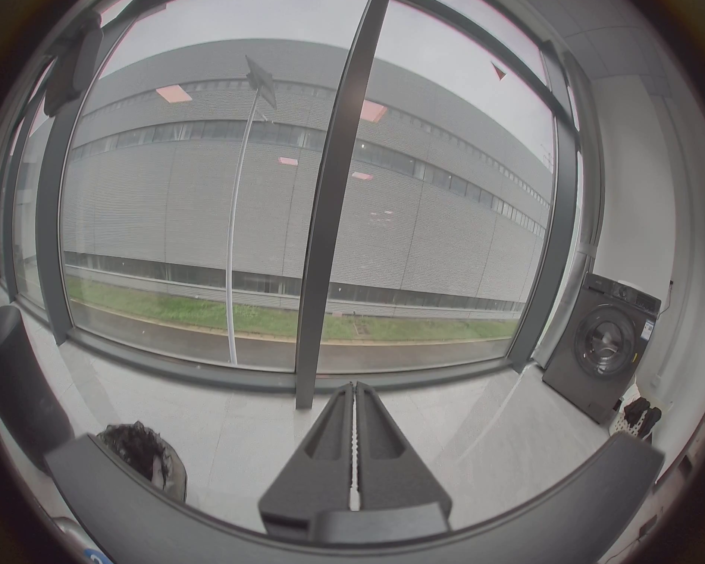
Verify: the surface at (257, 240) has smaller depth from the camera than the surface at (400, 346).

Yes.

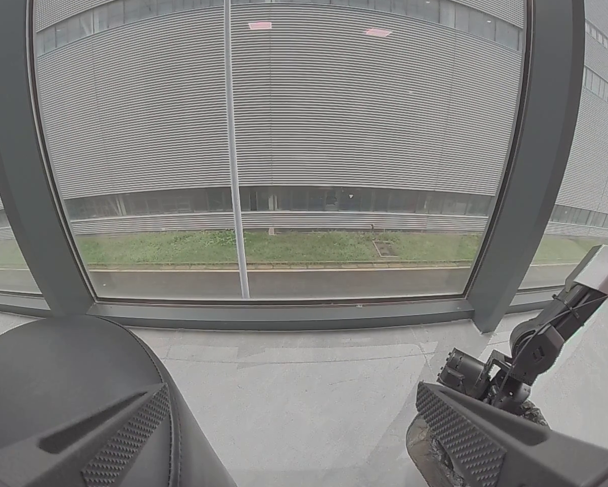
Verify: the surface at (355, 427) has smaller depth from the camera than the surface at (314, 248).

Yes.

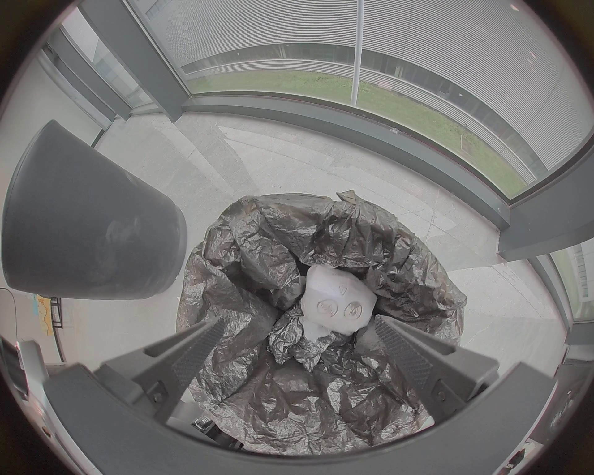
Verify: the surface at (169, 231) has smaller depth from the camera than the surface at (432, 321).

No.

